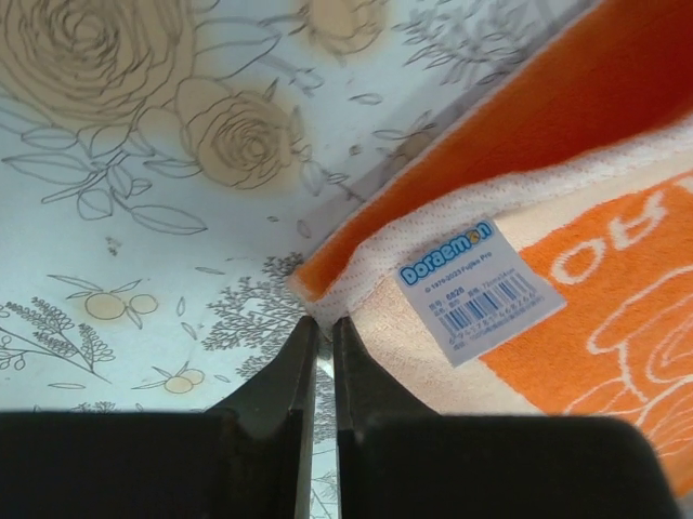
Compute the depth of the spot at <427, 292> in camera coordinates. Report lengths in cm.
14.2 cm
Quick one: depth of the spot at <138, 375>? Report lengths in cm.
16.1 cm
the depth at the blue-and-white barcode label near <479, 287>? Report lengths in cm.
14.0 cm
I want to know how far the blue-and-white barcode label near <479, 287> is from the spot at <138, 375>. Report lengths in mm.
120 mm
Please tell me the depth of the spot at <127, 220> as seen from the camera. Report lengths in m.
0.124 m
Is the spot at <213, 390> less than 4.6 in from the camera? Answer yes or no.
No
